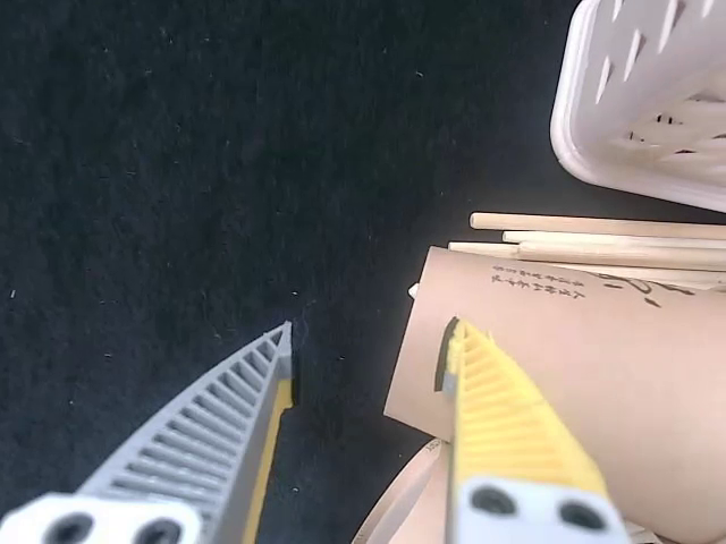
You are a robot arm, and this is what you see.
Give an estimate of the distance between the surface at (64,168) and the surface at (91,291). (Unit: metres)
Roughly 0.045 metres
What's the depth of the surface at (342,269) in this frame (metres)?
Roughly 0.185 metres
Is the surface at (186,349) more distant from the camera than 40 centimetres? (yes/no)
No
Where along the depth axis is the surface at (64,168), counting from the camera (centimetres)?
Roughly 18.4 centimetres
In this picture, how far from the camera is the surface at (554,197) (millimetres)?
Roughly 185 millimetres
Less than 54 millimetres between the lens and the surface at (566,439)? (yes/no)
No
